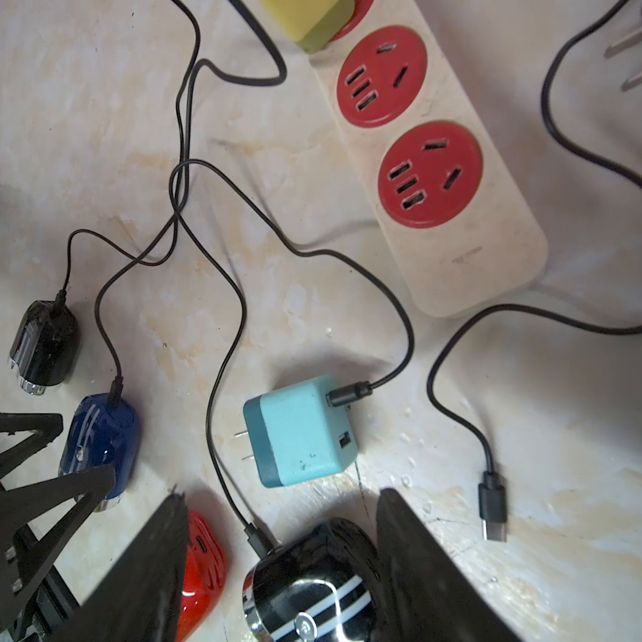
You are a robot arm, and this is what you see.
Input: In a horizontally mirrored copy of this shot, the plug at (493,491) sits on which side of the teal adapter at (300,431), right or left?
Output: left
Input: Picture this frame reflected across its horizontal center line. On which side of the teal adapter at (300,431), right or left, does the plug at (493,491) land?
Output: right
